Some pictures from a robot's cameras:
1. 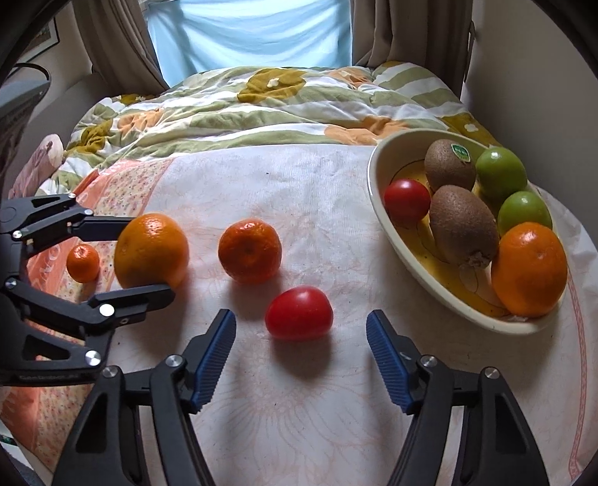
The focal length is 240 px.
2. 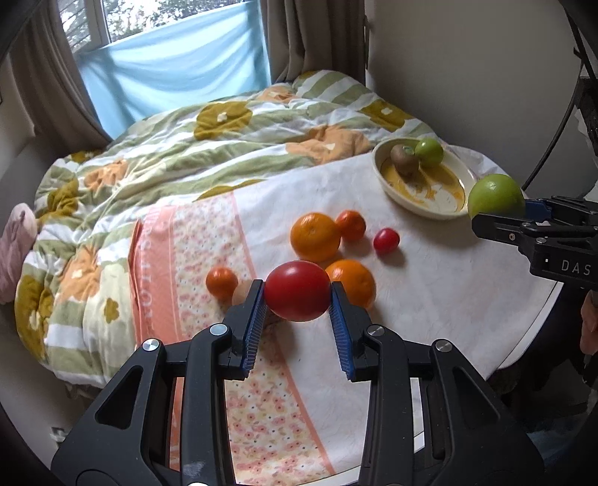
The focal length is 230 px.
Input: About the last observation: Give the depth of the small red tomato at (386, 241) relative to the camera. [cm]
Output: 26.1
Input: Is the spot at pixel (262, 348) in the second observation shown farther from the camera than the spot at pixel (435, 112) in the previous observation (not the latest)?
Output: no
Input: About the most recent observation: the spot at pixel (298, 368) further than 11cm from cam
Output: yes
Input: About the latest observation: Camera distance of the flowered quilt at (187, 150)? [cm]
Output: 76.2
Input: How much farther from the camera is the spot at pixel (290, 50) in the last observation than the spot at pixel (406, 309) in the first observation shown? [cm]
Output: 77.9
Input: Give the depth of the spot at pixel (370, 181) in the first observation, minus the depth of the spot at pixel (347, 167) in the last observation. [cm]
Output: -23.8
